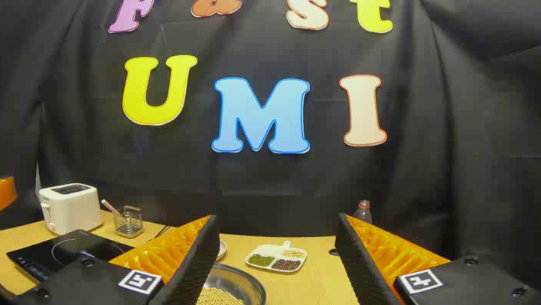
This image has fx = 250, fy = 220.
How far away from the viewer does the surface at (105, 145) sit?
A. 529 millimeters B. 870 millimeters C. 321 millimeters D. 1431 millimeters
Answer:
B
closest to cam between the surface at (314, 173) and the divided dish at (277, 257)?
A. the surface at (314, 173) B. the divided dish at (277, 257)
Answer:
B
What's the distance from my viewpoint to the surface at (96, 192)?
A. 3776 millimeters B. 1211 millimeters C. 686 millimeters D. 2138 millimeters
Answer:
C
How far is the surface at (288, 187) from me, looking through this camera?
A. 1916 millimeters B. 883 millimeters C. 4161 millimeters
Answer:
B
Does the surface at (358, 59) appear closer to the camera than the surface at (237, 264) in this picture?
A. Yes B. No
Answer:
B
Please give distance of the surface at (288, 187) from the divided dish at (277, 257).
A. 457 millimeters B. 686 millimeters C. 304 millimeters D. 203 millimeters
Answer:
C
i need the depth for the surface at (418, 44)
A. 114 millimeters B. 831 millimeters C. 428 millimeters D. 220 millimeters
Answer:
B
